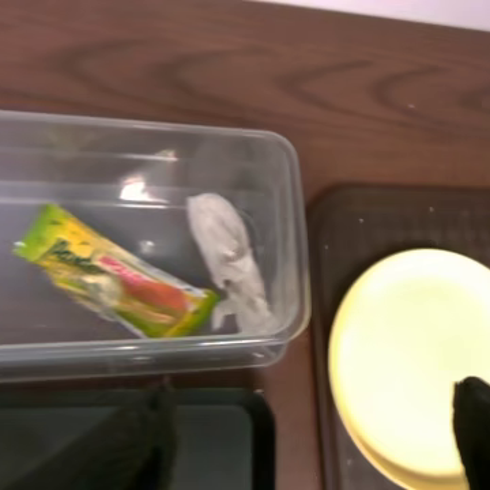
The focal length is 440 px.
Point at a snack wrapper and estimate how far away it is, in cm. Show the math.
Position in the image: (136, 294)
Endpoints: (28, 232), (197, 326)
Apparent size = sqrt((197 - 28)^2 + (326 - 232)^2) = 193 px
Physical size ≈ 13.2 cm
Depth = focal length * physical size / apparent size = 440 * 13.2 / 193 = 30.1 cm
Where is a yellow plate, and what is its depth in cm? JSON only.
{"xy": [436, 325], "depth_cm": 36.5}
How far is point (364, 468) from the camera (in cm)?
31.5
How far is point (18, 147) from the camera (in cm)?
26.3
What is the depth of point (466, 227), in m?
0.408
